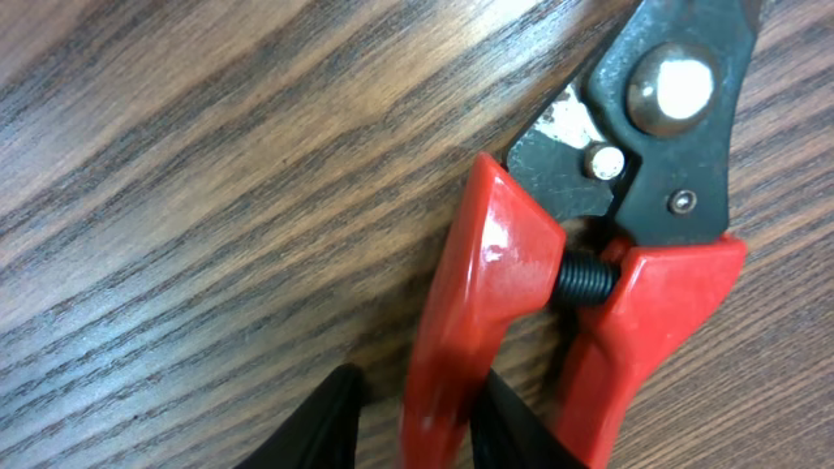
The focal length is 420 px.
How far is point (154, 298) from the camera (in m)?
0.088
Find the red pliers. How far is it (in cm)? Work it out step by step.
Position in the image: (615, 158)
Endpoints: (464, 195), (733, 284)
Apparent size = √((733 − 464)² + (284 − 195)²) = 283 px
Real size ≈ 5.2 cm
Distance = focal length × real size ÷ apparent size = 420 × 5.2 ÷ 283 = 7.7 cm
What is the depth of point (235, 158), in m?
0.079
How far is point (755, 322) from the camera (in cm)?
9.8
